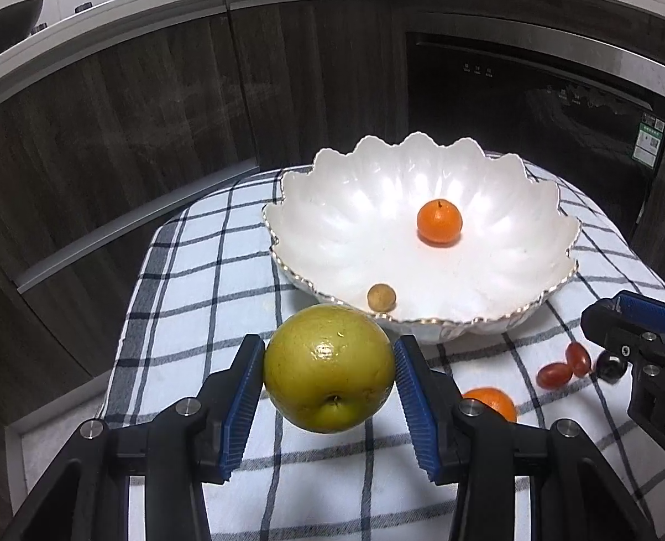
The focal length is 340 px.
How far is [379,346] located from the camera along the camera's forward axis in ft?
0.365

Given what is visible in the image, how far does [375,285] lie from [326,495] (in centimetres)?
18.0

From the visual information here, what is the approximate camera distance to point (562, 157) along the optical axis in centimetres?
50.2

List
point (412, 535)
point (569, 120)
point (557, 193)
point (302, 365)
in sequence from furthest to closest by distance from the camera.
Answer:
1. point (569, 120)
2. point (557, 193)
3. point (412, 535)
4. point (302, 365)

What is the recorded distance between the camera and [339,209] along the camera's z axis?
369 millimetres

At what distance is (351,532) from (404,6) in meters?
0.882

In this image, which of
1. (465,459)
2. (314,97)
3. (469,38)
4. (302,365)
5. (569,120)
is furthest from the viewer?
(314,97)

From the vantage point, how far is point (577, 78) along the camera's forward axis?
1.275ft

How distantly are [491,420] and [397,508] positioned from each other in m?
0.142

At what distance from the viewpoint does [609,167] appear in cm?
42.2

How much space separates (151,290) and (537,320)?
37.2 cm

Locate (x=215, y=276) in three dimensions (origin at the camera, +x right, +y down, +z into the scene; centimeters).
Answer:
(-11.8, 0.6, 33.0)

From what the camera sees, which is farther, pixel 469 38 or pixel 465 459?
pixel 469 38

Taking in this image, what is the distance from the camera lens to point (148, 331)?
0.279m

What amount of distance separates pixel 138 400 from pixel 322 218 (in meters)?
0.252

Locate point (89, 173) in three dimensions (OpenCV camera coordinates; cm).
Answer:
(-43.0, -16.7, 47.1)

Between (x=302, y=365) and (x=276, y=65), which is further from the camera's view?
(x=276, y=65)

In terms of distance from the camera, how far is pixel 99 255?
555 millimetres

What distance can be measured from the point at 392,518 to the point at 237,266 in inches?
10.57

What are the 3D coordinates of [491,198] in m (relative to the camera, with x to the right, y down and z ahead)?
(0.180, -0.079, 0.348)

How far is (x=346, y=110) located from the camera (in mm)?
724

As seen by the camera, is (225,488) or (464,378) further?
(464,378)

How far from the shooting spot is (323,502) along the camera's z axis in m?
0.173
